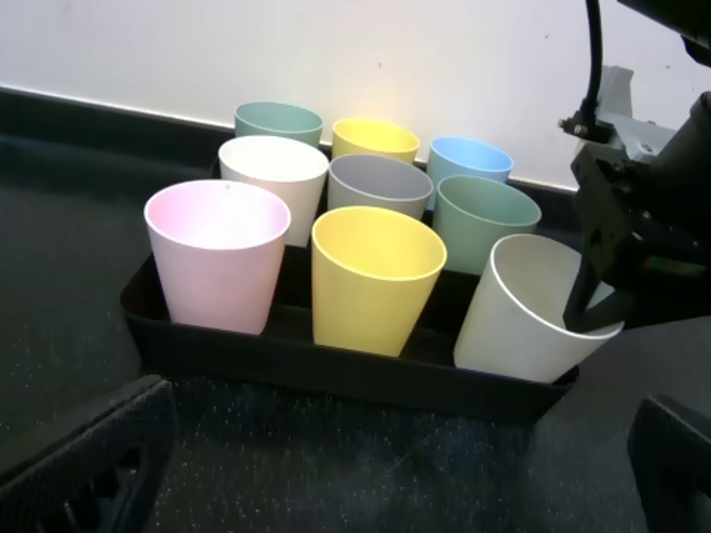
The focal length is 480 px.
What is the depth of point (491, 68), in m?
0.460
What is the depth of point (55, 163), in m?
0.447
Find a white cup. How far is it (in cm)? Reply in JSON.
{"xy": [514, 339], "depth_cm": 25.4}
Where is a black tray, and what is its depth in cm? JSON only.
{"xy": [415, 379], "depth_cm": 27.6}
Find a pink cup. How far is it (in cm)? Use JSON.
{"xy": [218, 221], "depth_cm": 29.6}
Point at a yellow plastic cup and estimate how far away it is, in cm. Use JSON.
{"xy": [379, 252], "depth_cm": 31.1}
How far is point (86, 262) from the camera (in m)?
0.340
